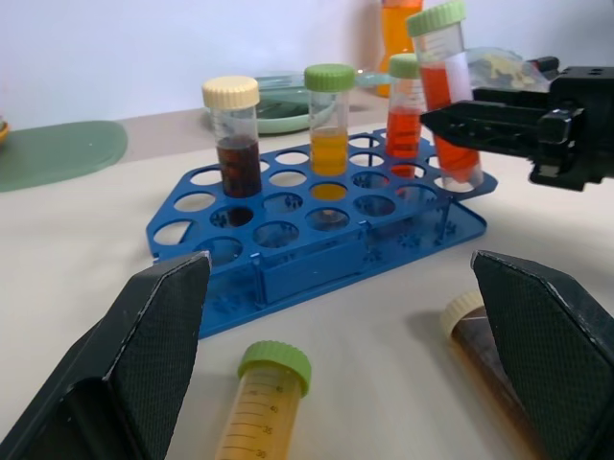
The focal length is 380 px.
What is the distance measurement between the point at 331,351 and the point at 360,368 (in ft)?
0.06

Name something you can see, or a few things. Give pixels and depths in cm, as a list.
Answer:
- green cap (404, 66): 26.4 cm

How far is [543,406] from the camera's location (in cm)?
7.2

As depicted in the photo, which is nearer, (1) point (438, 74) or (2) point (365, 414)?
(2) point (365, 414)

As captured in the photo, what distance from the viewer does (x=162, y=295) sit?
0.07 metres

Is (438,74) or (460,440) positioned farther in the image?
(438,74)

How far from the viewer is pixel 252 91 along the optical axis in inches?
8.91

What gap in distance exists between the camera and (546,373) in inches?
2.81

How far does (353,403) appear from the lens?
0.587ft

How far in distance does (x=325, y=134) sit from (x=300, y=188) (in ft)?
0.14

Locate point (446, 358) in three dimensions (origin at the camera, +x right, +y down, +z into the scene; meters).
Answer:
(0.073, 0.067, 0.197)

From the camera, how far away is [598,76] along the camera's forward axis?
0.18 meters

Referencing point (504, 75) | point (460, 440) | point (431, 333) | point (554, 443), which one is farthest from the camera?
point (504, 75)

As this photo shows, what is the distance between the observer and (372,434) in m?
0.17

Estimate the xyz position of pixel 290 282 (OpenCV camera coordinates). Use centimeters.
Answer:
(-1.0, 3.1, 22.9)

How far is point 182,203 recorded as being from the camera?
11.41 inches

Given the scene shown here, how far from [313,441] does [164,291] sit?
0.13 metres

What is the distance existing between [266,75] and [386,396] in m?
0.55
